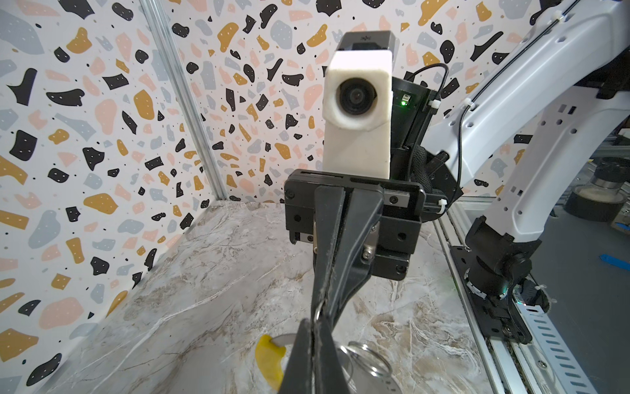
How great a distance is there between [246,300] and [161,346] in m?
0.17

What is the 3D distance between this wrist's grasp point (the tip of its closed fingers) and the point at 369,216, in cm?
6.8

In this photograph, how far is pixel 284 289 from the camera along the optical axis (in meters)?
0.48

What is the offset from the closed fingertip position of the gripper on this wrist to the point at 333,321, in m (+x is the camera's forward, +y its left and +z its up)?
(0.010, -0.011, 0.001)

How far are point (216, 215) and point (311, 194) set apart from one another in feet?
2.14

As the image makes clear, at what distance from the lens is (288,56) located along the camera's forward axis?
576 millimetres

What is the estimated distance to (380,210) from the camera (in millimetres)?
137

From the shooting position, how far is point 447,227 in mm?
587

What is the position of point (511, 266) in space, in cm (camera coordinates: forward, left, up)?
(34.9, -32.1, -8.6)

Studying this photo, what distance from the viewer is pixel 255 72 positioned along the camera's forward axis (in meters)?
0.61

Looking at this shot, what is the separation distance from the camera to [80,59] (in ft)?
1.43

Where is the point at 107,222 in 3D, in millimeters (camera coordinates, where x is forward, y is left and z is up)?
(494, 457, -29)

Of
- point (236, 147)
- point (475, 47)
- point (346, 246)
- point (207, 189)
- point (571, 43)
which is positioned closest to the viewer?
point (346, 246)

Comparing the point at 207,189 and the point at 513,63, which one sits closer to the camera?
the point at 513,63

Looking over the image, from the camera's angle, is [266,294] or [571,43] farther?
[266,294]

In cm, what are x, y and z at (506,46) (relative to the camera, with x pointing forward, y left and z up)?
(48.5, -43.1, 33.3)

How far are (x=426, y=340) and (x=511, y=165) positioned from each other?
1.765 ft

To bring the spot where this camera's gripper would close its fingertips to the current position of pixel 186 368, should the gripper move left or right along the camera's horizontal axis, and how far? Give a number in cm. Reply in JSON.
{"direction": "left", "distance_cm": 21.5}

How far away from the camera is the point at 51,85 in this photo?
39.7 centimetres

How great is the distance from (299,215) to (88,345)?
56.6 centimetres

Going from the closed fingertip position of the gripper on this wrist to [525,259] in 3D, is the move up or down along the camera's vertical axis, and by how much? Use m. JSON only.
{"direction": "down", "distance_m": 0.025}

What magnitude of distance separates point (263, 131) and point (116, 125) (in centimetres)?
35.8

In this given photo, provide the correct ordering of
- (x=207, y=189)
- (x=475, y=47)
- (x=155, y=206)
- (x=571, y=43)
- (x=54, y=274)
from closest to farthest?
(x=571, y=43) < (x=54, y=274) < (x=475, y=47) < (x=155, y=206) < (x=207, y=189)

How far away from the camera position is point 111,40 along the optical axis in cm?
48.5

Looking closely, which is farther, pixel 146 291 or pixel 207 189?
pixel 207 189

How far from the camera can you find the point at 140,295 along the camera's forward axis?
0.51 metres

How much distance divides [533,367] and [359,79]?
482 mm
